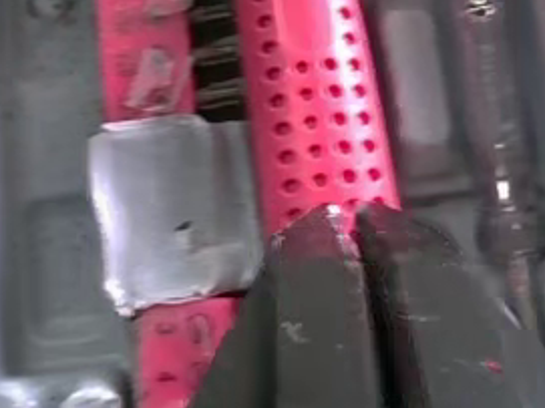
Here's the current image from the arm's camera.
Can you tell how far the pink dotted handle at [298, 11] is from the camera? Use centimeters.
11.8 centimeters, roughly.
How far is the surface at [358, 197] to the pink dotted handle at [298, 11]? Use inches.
They're about 1.2 inches apart.
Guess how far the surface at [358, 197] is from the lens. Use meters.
I'd say 0.111 meters.
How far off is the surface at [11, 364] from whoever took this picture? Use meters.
The surface at [11, 364] sits about 0.135 meters away.
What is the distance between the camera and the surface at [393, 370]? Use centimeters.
Roughly 6.8 centimeters.
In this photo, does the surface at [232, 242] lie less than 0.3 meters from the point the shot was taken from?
Yes.
